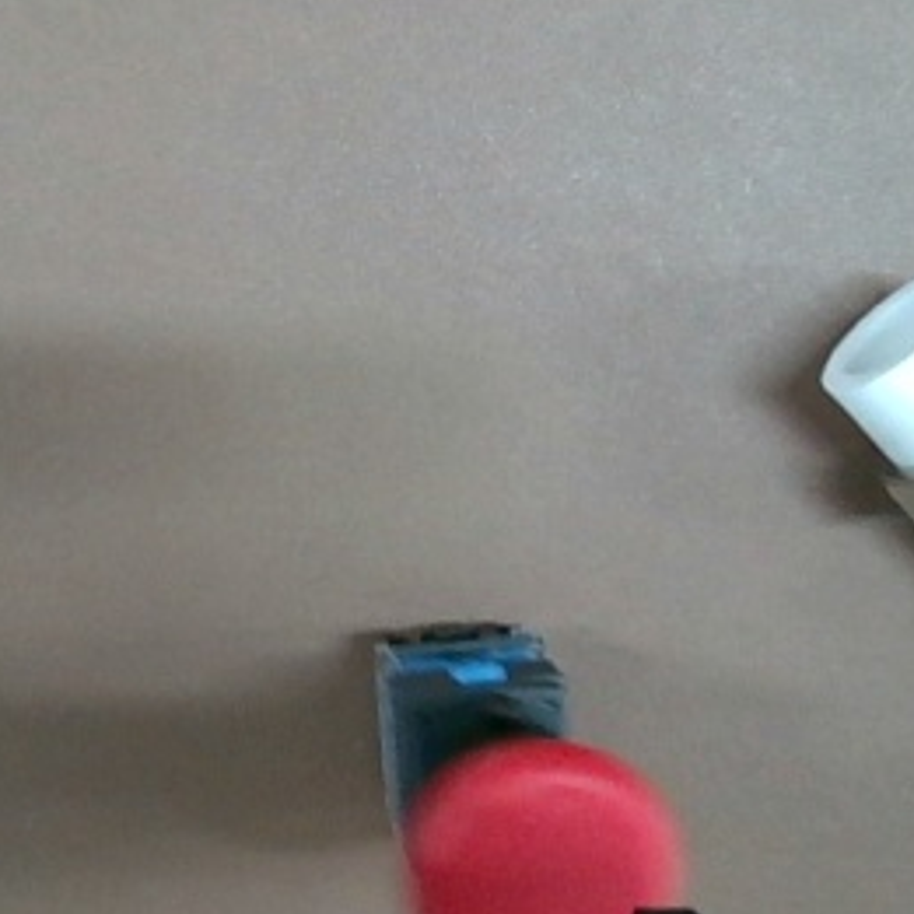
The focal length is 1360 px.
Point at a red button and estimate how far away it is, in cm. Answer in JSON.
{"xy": [541, 838], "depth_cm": 19.2}
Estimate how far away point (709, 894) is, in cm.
26.8
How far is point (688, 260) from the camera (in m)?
0.252
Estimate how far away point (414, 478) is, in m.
0.255
